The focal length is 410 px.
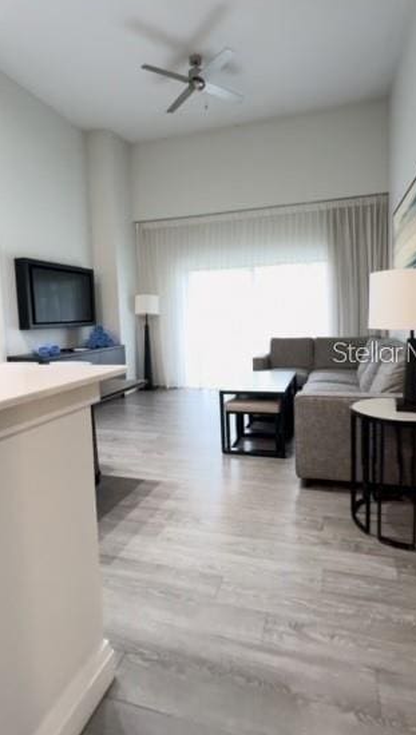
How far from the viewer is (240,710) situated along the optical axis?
1247 millimetres

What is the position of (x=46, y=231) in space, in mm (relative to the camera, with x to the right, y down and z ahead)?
(-1980, -1667, 5025)

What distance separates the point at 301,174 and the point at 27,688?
585cm

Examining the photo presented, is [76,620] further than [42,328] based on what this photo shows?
No

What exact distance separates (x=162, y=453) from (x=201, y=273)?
345 cm

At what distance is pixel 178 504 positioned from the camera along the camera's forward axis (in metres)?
2.56

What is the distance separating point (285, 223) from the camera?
18.6 ft

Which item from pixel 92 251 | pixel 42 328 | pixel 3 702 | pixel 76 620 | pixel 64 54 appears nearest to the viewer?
pixel 3 702

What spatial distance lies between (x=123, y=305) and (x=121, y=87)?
8.95ft

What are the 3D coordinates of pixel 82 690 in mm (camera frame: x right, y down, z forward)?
(-361, 927, 1231)

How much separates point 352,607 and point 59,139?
581 centimetres

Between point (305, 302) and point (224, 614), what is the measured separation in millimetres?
4667

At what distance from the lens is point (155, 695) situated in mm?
1302

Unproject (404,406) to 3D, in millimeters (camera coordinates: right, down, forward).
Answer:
(1036, 206, 2156)

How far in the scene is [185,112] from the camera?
5.18 meters

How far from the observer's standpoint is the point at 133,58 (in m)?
4.04

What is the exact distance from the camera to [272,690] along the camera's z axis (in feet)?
4.29

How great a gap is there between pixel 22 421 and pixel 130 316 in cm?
547

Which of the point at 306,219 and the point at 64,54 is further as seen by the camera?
the point at 306,219

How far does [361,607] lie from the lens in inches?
64.5

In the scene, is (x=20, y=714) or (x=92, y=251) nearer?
(x=20, y=714)

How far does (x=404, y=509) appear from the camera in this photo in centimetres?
237

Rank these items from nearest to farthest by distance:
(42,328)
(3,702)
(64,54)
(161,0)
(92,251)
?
(3,702), (161,0), (64,54), (42,328), (92,251)
